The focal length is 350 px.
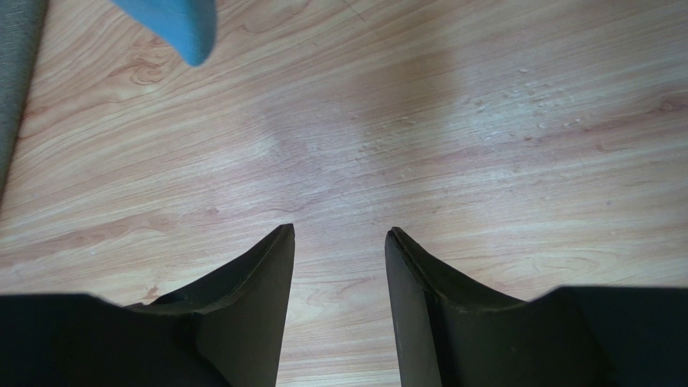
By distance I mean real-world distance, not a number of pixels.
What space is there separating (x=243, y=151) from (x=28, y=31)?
0.520 ft

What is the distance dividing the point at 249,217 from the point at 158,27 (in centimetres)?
17.0

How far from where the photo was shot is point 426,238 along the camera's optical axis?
0.215 metres

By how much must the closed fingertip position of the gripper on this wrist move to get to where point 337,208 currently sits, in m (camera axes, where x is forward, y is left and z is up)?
(0.071, 0.001, 0.007)

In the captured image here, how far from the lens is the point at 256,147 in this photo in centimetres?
21.7

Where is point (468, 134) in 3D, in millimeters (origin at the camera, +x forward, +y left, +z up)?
(185, -69, 31)

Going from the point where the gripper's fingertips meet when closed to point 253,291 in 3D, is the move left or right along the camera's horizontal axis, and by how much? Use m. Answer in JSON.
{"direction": "left", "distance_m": 0.020}

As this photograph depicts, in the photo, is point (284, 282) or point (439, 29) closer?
point (284, 282)

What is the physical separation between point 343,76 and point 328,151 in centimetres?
4.4

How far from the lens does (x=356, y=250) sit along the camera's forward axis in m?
0.230

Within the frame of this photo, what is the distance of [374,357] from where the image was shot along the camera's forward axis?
26.3cm

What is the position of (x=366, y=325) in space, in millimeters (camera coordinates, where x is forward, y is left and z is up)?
(253, -20, -97)

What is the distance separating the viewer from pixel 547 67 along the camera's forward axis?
6.50 inches

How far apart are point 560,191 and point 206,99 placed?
0.692 feet

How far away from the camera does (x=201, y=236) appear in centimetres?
25.5

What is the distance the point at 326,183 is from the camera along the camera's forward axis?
21.6 centimetres

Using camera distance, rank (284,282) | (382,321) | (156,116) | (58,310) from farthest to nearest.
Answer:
(382,321) > (156,116) > (284,282) > (58,310)

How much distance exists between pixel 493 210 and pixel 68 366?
0.659 ft

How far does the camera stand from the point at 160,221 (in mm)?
259

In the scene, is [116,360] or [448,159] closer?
[116,360]

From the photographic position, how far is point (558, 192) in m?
0.186

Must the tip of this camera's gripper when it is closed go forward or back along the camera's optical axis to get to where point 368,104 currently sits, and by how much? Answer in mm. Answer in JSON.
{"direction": "forward", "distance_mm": 42}

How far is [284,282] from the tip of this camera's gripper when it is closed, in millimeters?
35

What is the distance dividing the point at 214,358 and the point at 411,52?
0.539ft

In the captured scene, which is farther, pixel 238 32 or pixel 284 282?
pixel 238 32

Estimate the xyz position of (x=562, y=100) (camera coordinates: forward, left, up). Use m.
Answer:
(0.169, -0.110, 0.045)

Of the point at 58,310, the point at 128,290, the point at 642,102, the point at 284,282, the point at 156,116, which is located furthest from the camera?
the point at 128,290
